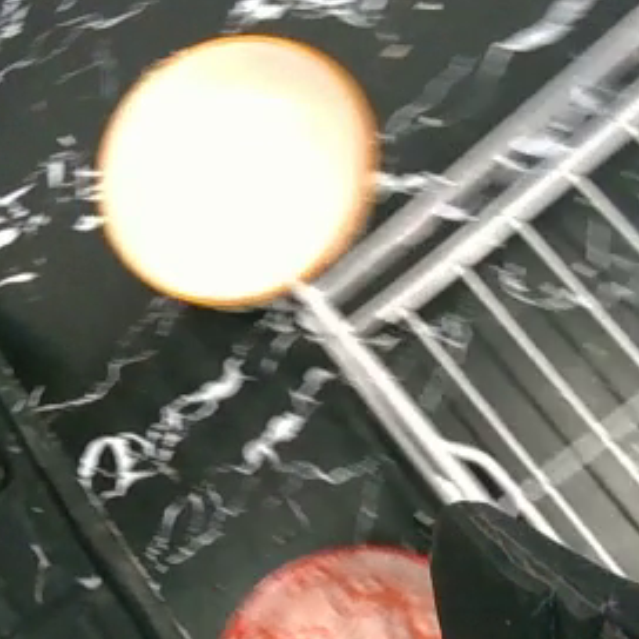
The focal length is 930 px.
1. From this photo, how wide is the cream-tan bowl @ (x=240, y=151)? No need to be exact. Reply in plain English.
About 11cm.
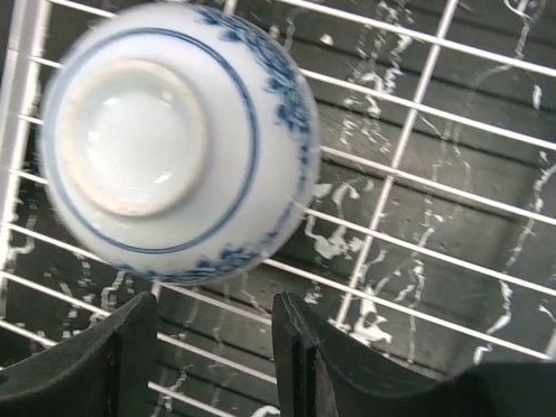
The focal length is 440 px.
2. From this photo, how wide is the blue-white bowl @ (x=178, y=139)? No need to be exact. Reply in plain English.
About 10cm.
